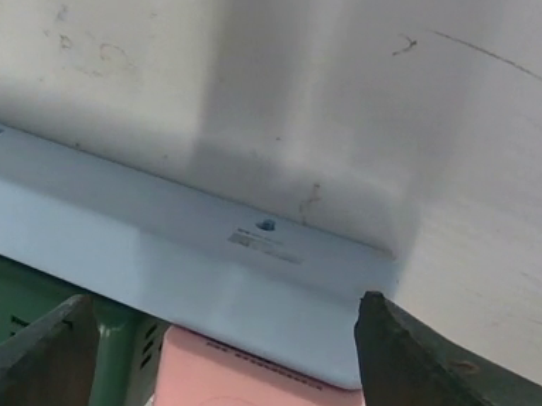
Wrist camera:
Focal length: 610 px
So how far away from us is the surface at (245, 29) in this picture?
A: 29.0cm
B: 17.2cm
B
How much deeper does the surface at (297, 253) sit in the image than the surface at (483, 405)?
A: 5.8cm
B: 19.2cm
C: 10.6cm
C
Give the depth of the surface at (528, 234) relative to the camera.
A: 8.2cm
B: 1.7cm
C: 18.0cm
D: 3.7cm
C
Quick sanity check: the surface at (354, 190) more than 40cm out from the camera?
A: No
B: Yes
A
